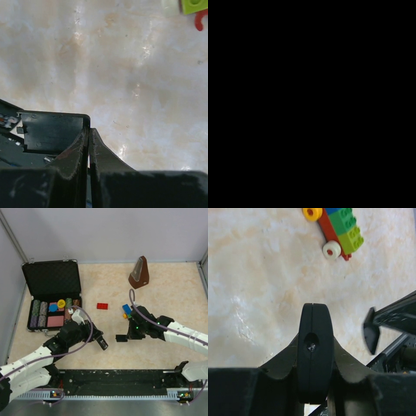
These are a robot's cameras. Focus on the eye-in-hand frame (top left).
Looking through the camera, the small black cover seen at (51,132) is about 14.8 centimeters away.
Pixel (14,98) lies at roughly 28.7 centimeters from the camera.
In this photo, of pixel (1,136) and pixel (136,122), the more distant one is pixel (1,136).
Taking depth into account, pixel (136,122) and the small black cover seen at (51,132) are 11.4 centimeters apart.
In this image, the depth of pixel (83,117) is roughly 14.2 centimeters.
